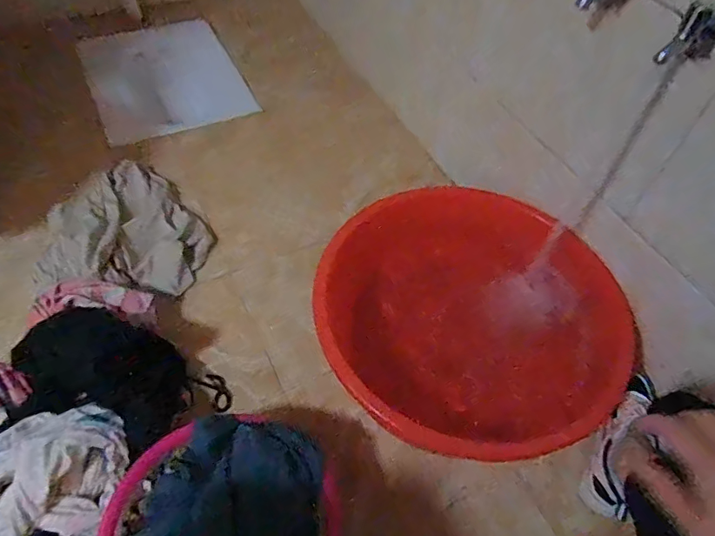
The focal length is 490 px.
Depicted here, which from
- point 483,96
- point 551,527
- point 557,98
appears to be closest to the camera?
point 551,527

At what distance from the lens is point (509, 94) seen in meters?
1.015

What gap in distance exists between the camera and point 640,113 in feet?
2.484

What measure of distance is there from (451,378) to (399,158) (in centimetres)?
65.7

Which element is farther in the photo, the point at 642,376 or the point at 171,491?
the point at 642,376

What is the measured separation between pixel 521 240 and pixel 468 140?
1.096 ft

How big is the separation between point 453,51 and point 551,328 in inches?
27.84

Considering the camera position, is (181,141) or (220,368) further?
(181,141)

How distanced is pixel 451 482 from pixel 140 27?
1.649 m

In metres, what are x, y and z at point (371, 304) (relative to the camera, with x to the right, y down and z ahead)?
(0.025, 0.064, 0.872)

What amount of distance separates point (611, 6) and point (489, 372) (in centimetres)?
60.8

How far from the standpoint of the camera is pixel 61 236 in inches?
39.60

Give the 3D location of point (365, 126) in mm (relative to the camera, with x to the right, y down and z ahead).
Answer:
(23, -386, 1345)

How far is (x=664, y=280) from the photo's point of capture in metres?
0.822

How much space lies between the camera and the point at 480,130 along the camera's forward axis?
1.121 m

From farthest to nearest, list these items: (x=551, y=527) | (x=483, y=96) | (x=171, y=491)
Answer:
(x=483, y=96), (x=551, y=527), (x=171, y=491)

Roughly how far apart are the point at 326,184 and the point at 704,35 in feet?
2.759

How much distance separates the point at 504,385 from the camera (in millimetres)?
861

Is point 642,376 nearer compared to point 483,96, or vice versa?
point 642,376

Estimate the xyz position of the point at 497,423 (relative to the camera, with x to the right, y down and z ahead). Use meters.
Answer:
(0.238, 0.265, 0.840)

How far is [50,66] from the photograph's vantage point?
1.223 metres

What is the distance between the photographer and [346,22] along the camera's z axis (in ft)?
4.880

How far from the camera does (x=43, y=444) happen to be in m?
0.672
